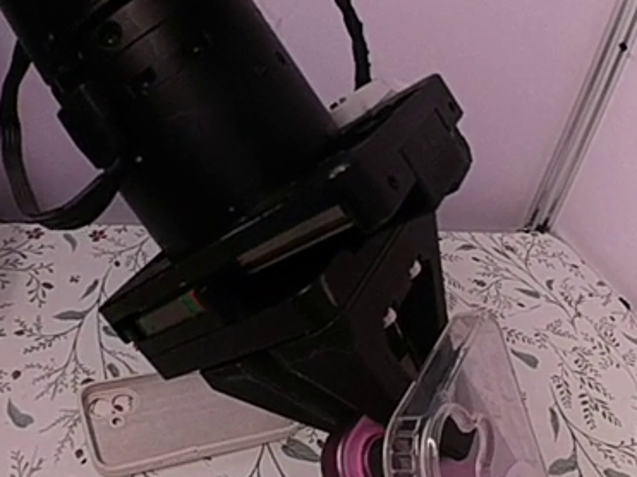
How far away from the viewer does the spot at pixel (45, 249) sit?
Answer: 511 millimeters
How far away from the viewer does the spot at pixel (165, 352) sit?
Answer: 151 millimeters
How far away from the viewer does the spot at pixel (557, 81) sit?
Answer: 704 millimeters
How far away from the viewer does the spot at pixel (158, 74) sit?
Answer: 119 millimeters
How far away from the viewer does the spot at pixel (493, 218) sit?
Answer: 816 millimeters
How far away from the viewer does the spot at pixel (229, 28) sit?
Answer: 126 millimeters
